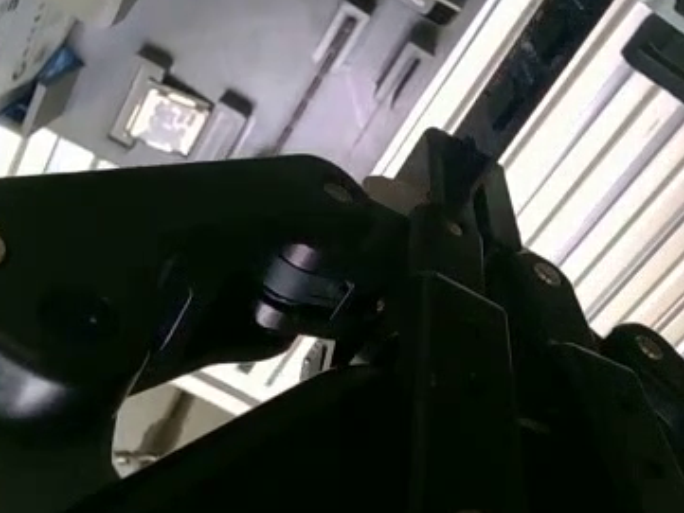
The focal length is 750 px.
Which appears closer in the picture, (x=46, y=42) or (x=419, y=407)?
(x=419, y=407)

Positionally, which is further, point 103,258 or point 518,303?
point 518,303

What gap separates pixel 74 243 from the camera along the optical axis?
8.3cm

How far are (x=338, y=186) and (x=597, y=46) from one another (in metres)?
0.294

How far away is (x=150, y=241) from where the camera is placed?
3.46 inches

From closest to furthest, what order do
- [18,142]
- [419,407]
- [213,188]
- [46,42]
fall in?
[419,407]
[213,188]
[46,42]
[18,142]

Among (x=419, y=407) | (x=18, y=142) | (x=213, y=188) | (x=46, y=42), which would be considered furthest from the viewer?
(x=18, y=142)

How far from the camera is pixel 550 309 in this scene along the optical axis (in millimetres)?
112

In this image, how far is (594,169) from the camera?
0.393 meters

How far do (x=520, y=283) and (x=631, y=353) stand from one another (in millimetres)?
20

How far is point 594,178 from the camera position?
39.7 cm

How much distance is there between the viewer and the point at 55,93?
389 millimetres

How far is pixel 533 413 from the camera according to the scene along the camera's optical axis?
0.319ft

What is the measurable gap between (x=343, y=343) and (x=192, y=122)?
31.7 centimetres

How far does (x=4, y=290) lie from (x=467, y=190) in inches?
3.29

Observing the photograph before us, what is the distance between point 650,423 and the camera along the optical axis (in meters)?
0.088

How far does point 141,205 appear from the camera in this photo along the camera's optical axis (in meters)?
0.093

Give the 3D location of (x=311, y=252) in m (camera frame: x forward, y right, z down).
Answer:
(0.104, -0.004, -0.001)

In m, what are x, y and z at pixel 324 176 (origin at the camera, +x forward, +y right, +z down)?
(0.114, -0.002, -0.012)

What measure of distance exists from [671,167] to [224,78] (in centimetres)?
24.3

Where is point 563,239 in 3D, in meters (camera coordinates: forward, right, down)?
(0.419, 0.127, -0.010)

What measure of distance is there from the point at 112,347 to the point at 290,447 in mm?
19
